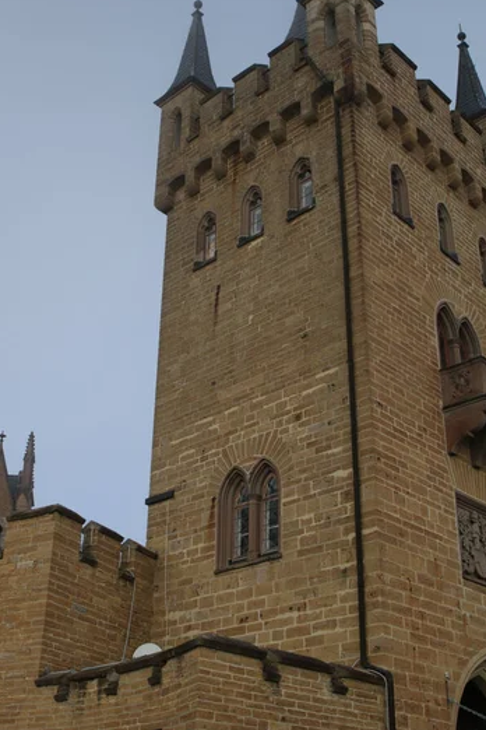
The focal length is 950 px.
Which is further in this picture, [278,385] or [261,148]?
[261,148]

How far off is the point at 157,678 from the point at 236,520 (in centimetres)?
472

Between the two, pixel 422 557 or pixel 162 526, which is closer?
pixel 422 557

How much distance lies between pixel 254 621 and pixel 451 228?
8857mm

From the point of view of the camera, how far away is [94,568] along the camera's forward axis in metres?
15.5

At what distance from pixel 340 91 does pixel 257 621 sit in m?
9.45

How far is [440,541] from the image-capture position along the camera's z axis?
1452 centimetres

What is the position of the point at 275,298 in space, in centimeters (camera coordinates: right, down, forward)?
(58, -118, 1689)

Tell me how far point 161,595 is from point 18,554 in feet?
8.95

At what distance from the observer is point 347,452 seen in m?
14.3

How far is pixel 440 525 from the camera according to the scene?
1470 centimetres

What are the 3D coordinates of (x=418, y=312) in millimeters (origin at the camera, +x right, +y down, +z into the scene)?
(3027, -906, 16489)

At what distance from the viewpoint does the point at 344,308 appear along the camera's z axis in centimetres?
1550

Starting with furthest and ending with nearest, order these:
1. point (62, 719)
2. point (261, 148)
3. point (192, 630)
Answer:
point (261, 148), point (192, 630), point (62, 719)

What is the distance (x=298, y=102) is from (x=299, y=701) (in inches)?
442

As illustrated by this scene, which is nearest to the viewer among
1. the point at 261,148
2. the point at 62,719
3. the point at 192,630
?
the point at 62,719

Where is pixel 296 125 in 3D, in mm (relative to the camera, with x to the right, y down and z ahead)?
(1039, -4627, 18332)

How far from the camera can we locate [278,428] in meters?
15.6

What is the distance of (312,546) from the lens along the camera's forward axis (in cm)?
1413

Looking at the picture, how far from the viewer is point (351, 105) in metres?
17.3

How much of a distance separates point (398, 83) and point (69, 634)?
11.8 metres

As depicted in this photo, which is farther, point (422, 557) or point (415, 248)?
point (415, 248)

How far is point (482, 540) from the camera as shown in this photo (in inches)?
618
